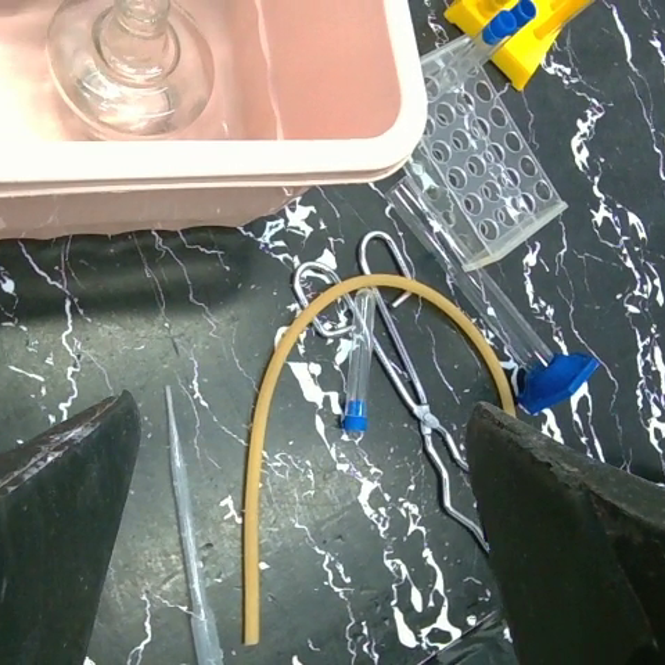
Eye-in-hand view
the yellow rubber tube seen at 367,280 fingertip range = 8.7 in
